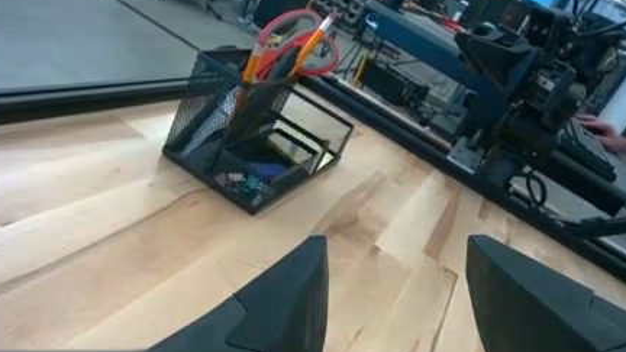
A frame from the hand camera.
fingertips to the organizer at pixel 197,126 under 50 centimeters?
yes
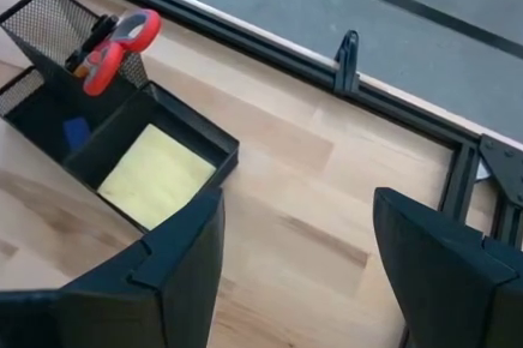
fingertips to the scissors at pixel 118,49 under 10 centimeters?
no
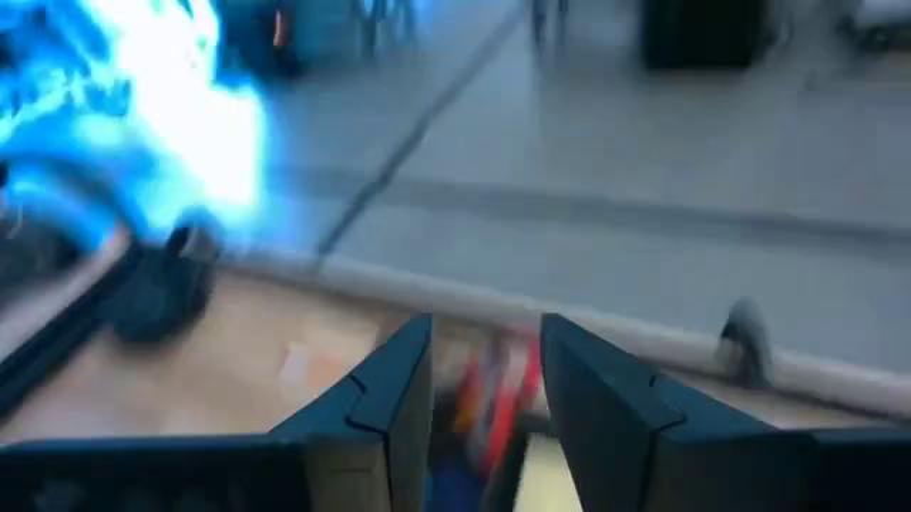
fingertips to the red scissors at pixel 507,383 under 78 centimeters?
yes
